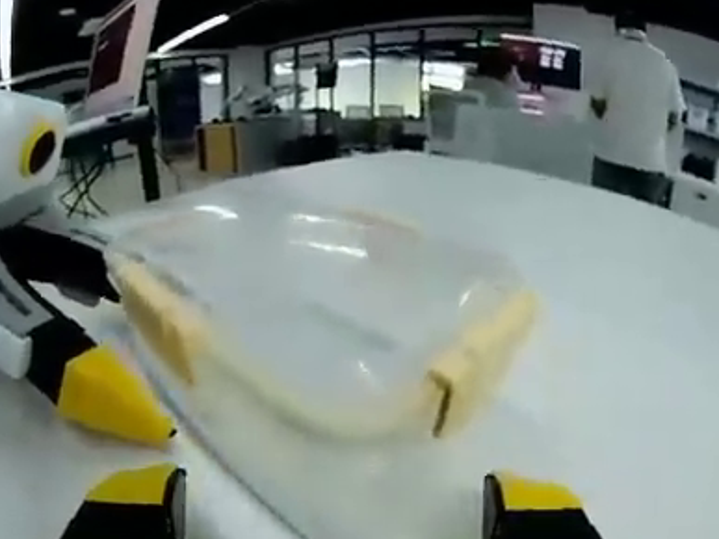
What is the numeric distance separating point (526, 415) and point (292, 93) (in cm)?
564.3

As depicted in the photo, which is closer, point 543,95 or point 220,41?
point 543,95

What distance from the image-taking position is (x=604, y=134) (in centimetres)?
182.8

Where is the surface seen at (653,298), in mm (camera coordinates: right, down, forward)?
(260, 18, 277)

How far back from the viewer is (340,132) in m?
4.938

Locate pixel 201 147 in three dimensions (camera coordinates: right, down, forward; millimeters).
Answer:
(-2016, -1628, 4698)

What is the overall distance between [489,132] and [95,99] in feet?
3.564

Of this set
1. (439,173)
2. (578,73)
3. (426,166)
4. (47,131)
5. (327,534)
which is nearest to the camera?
(327,534)

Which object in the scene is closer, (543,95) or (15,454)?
(15,454)

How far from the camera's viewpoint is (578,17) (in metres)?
3.736

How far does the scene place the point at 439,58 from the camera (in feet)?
16.668

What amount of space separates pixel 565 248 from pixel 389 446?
1.053 feet

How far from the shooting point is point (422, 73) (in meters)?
4.933

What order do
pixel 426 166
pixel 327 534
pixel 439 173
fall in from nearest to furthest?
1. pixel 327 534
2. pixel 439 173
3. pixel 426 166

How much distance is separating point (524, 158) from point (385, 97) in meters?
4.613

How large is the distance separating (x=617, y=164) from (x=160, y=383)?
2.255 meters

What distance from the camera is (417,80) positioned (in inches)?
200.19

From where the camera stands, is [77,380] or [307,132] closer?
[77,380]

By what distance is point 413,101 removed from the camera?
5140 mm

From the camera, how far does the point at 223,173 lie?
4.722 m

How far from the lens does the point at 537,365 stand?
19.9cm

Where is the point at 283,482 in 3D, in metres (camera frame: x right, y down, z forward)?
(-0.028, 0.080, 0.131)

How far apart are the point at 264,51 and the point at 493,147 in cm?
560.2
